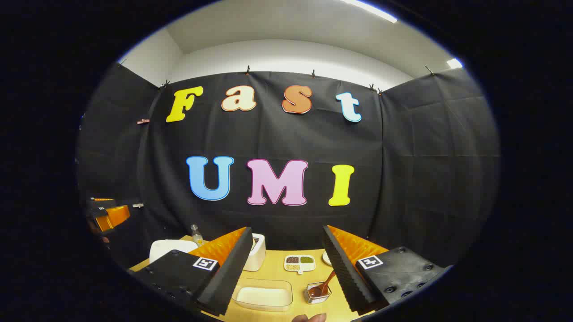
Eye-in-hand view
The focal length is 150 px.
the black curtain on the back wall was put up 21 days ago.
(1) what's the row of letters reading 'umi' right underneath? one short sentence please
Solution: it's under the word 'fast'.
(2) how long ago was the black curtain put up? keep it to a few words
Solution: 21 days ago
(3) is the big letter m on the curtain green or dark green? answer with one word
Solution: pink
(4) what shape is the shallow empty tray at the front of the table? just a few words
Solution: a rounded rectangle
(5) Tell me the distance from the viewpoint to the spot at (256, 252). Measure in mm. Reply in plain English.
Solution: 510 mm or so.
